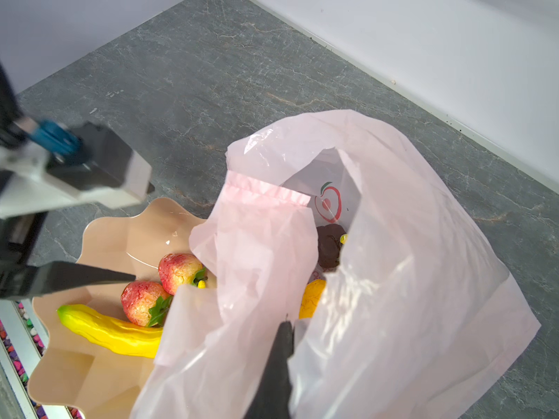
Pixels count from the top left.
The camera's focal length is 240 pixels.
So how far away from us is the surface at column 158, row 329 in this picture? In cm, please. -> About 28.9cm from the camera.
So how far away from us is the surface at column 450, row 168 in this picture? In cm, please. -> About 41.4cm from the camera.
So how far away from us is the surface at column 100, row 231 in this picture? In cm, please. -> About 33.0cm from the camera.
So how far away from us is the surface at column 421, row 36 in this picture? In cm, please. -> About 40.7cm from the camera.
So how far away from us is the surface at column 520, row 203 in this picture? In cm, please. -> About 38.5cm from the camera.
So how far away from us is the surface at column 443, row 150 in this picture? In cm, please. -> About 42.8cm from the camera.
